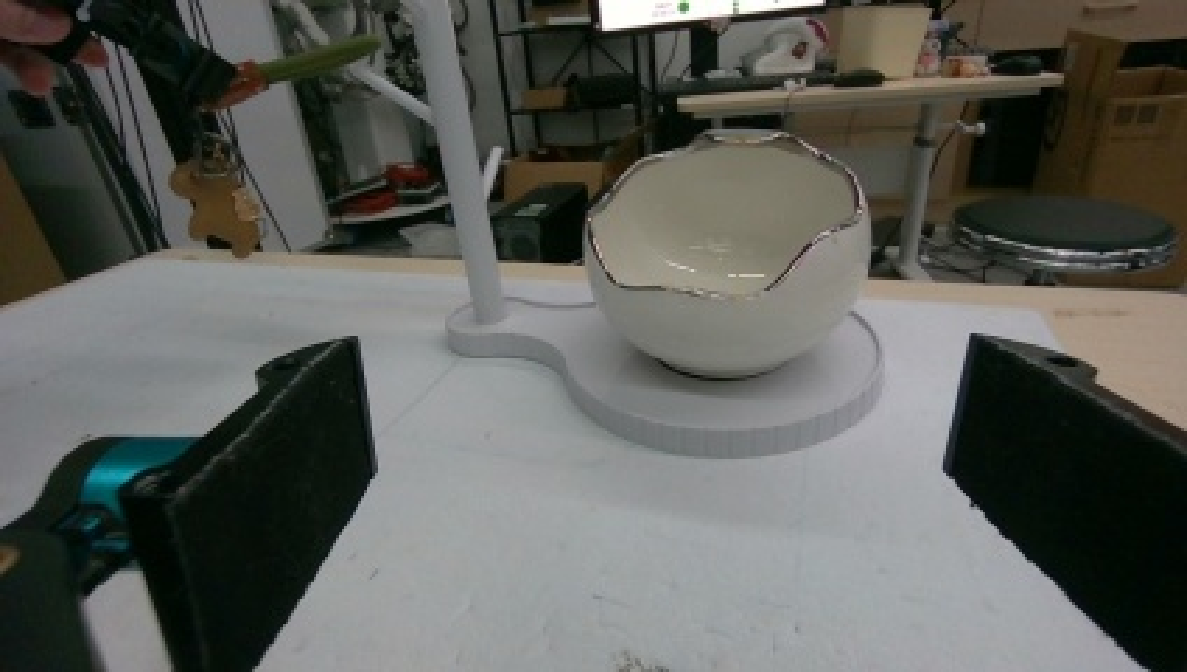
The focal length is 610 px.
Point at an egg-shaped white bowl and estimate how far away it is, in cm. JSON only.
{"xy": [726, 231], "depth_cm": 34.0}
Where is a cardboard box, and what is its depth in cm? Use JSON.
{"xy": [1115, 138], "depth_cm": 156.0}
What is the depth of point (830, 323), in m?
0.273
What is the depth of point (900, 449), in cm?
25.9
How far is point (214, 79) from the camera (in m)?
0.303
